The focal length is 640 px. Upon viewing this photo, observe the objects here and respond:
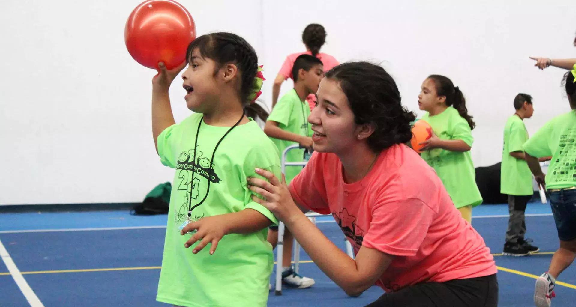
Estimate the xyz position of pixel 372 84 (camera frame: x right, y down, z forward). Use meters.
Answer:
(0.25, -0.21, 1.92)

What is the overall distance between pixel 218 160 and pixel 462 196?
2.95 m

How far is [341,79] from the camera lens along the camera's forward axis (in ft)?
6.32

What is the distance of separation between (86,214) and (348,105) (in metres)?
7.25

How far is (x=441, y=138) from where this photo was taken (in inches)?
189

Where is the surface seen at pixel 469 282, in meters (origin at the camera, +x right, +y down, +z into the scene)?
(0.57, 0.41, 2.03)

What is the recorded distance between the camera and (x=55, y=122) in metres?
8.55

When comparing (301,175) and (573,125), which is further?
(573,125)

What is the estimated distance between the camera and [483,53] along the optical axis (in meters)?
9.88

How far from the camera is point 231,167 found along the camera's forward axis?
2148 millimetres

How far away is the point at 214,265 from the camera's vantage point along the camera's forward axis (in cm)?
214

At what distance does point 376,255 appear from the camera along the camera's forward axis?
6.11 ft

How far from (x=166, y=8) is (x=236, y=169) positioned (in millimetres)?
833

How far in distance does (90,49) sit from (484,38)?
5835 millimetres

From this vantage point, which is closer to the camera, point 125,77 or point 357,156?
point 357,156

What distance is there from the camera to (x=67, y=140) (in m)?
8.62

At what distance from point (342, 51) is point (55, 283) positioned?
5.96 meters

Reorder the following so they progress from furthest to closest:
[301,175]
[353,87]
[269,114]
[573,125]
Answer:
[269,114]
[573,125]
[301,175]
[353,87]

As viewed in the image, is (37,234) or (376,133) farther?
(37,234)

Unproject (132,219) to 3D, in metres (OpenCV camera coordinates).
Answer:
(-1.95, 0.83, 8.01)

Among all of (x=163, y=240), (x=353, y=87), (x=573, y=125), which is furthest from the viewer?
(x=163, y=240)

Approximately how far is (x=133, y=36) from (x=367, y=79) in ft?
3.51

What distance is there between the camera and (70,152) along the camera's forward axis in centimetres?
864
